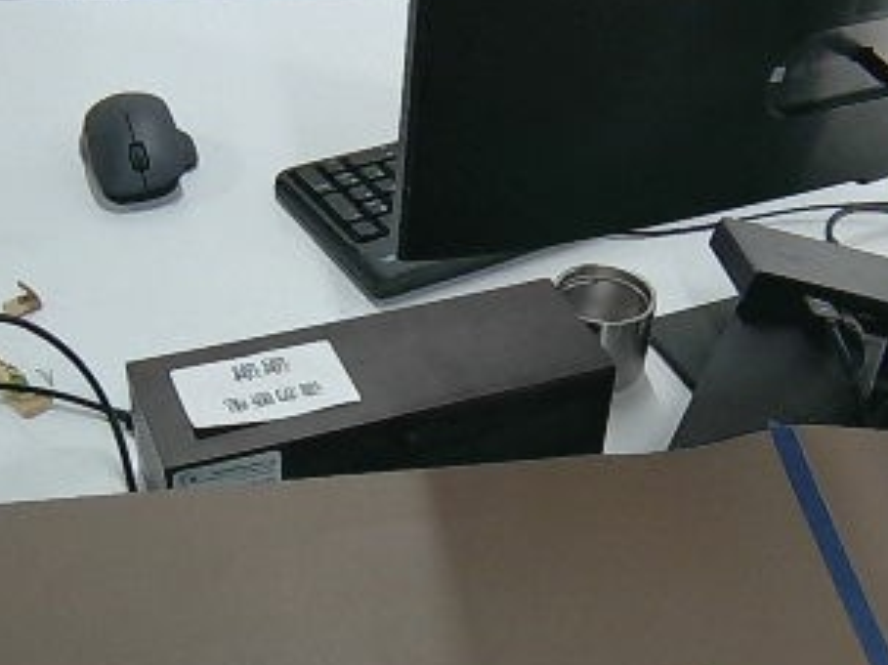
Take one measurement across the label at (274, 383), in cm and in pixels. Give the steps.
Physical span ≈ 7.8 cm
Edge pixels: (182, 404), (343, 369)
Apparent span = √((343 − 182)² + (404 − 369)²) = 165 px
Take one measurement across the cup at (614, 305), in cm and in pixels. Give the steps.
Physical span ≈ 6.0 cm
Edge pixels: (590, 263), (643, 354)
Apparent span = √((643 − 590)² + (354 − 263)²) = 105 px
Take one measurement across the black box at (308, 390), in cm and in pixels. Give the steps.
Physical span ≈ 23.2 cm
Edge pixels: (132, 406), (610, 363)
Apparent span = √((610 − 132)² + (406 − 363)²) = 480 px
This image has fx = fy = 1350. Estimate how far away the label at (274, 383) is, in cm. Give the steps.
Distance from the camera = focal length × physical span ÷ apparent span = 1350 × 7.8 ÷ 165 = 63.8 cm
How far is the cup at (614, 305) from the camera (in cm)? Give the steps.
Distance from the camera = focal length × physical span ÷ apparent span = 1350 × 6.0 ÷ 105 = 77.1 cm
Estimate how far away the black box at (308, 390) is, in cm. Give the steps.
Distance from the camera = focal length × physical span ÷ apparent span = 1350 × 23.2 ÷ 480 = 65.2 cm
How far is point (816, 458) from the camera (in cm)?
56.5
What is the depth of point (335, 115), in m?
0.974
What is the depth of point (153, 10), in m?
1.078
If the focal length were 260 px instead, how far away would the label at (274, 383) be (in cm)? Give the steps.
Distance from the camera = focal length × physical span ÷ apparent span = 260 × 7.8 ÷ 165 = 12.3 cm
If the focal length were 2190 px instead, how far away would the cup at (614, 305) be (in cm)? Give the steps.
Distance from the camera = focal length × physical span ÷ apparent span = 2190 × 6.0 ÷ 105 = 125.1 cm
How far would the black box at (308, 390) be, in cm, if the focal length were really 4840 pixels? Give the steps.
Distance from the camera = focal length × physical span ÷ apparent span = 4840 × 23.2 ÷ 480 = 233.9 cm
